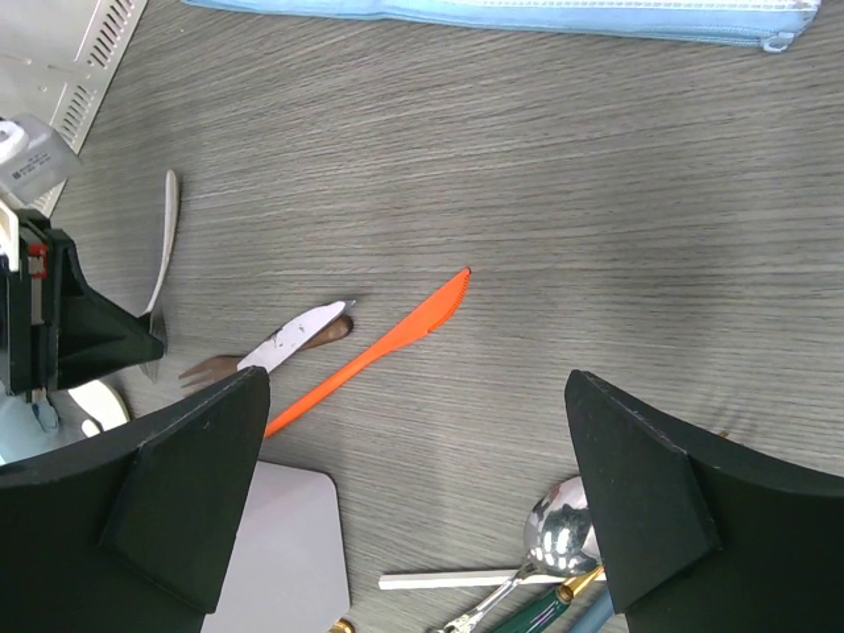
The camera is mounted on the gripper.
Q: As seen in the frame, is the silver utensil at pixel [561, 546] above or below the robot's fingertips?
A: In the frame, the silver utensil at pixel [561, 546] is below the robot's fingertips.
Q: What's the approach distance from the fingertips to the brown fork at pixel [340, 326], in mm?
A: Approx. 94 mm.
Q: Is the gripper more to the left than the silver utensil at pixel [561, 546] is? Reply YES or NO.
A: YES
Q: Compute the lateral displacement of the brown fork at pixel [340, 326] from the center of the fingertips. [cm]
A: Best guess: 4.3 cm left.
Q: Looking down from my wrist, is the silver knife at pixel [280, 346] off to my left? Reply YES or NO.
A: YES
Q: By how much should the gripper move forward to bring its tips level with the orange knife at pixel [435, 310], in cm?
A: 8.2 cm in the pointing direction.
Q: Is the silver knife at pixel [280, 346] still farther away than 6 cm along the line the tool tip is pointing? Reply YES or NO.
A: YES
